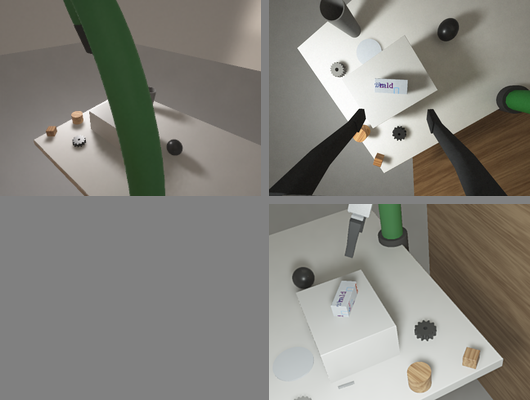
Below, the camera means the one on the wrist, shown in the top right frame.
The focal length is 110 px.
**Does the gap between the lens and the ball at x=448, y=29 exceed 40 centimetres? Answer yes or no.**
no

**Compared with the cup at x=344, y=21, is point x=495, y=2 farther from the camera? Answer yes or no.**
yes

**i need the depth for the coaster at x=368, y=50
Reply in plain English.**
The coaster at x=368, y=50 lies at roughly 37.2 centimetres from the camera.

